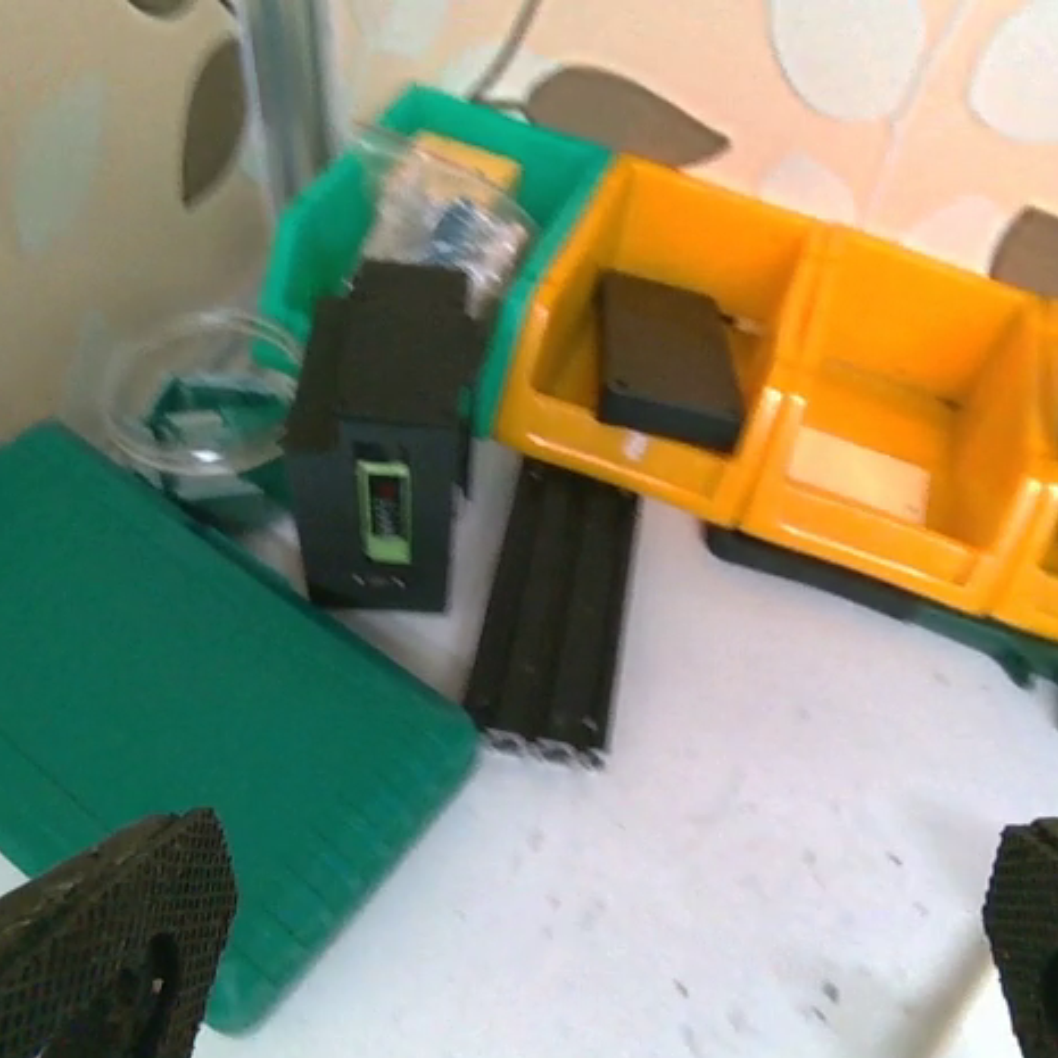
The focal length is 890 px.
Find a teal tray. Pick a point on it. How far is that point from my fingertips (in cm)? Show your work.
Where the fingertips would meet: at (619, 869), depth ≈ 9.5 cm
Teal tray: at (89, 670), depth ≈ 30.2 cm
Ahead = object depth - fingertip depth = 30.2 - 9.5 = 20.7 cm
Right of the fingertips ≈ -18.1 cm
Down from the fingertips ≈ 0.5 cm
Straight-line distance = √(ahead² + right² + down²) = √(20.7² + (-18.1)² + 0.5²) = 27.5 cm
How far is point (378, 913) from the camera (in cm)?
31.3
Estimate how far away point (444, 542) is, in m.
0.35
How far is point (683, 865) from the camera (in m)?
0.34
